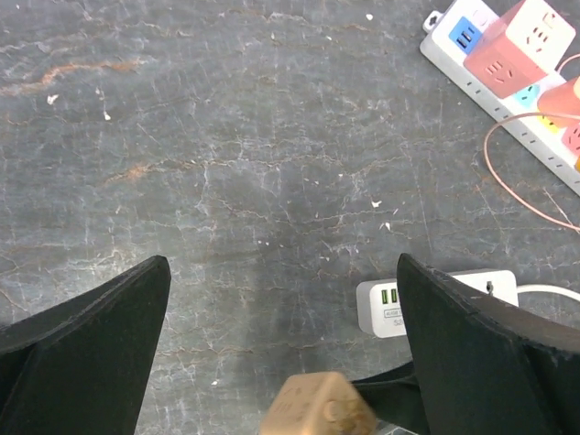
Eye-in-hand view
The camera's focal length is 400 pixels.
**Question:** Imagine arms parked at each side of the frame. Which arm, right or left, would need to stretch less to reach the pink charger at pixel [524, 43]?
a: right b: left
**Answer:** a

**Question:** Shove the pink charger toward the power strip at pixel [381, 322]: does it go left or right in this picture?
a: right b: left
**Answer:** b

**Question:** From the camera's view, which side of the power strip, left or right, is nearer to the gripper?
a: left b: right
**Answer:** a

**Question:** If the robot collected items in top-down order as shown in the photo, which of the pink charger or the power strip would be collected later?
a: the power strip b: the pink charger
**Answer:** a

